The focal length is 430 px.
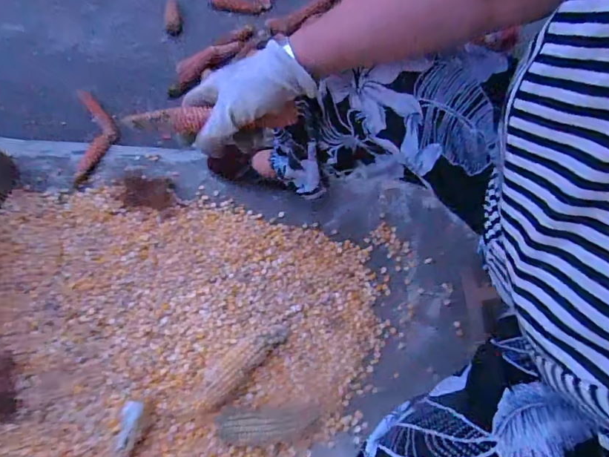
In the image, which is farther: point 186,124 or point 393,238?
point 393,238

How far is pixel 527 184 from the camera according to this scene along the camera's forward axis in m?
0.294

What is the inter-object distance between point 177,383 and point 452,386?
46.9 centimetres

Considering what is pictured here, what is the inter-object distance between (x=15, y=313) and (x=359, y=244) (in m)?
0.622

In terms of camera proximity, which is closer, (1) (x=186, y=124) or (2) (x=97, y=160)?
(1) (x=186, y=124)

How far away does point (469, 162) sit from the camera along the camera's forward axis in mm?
476

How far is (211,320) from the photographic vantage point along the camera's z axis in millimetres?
708

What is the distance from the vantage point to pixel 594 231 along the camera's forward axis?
24.8 centimetres

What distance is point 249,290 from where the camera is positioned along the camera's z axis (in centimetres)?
74.0

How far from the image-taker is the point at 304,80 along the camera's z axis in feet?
1.371

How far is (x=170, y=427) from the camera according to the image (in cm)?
65.2

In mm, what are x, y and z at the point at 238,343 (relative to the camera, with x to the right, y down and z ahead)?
(-104, 181, 678)

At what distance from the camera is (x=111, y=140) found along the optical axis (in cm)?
97.6

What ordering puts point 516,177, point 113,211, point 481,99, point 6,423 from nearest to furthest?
point 516,177 → point 481,99 → point 6,423 → point 113,211

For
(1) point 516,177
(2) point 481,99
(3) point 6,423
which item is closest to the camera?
(1) point 516,177

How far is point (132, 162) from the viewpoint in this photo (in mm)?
909

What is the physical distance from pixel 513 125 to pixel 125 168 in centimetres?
79.7

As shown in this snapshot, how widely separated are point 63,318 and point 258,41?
80.4cm

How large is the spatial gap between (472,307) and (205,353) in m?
0.447

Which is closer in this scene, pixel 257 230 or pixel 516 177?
pixel 516 177

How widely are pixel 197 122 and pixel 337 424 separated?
0.489m

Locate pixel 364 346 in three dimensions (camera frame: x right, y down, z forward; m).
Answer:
(0.099, 0.195, 0.709)

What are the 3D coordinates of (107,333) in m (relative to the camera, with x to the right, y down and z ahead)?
(-0.334, 0.177, 0.722)
